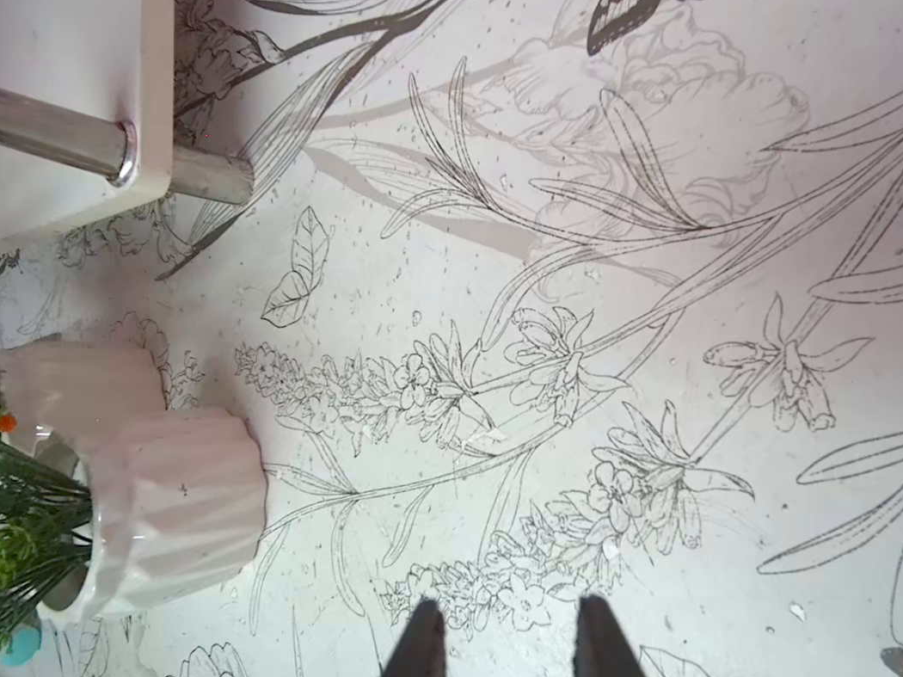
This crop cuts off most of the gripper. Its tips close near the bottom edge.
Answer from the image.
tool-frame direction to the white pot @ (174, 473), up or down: down
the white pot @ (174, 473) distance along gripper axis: 0.152 meters
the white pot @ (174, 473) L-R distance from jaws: left: 0.161 meters
